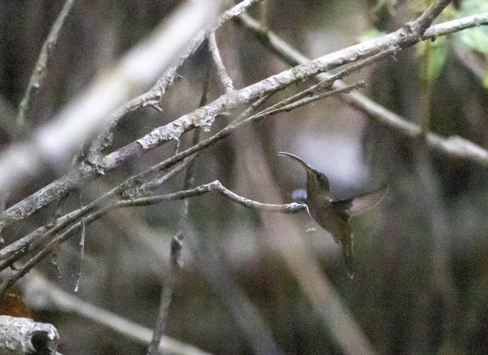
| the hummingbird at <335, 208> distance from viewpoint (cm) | 60 |
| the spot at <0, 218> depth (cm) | 56 |
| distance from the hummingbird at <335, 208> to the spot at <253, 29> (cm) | 25 |
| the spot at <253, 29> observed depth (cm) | 76 |
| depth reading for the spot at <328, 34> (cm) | 76 |
